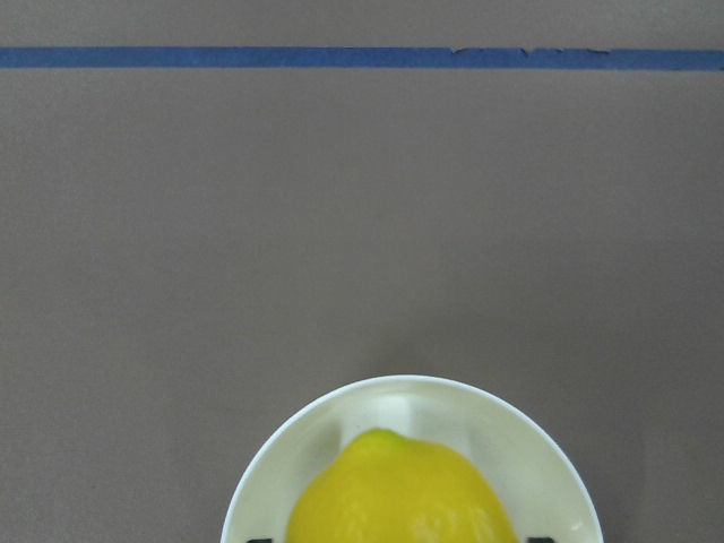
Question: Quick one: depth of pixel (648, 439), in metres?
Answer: Around 0.213 metres.

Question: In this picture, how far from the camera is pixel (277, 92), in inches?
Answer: I'd say 9.2 inches.

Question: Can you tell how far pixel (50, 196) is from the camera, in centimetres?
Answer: Approximately 23.1 centimetres.

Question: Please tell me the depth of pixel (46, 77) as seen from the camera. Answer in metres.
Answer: Looks like 0.237 metres.

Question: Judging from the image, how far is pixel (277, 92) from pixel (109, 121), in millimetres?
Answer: Around 76 millimetres.

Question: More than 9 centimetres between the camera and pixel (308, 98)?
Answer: yes

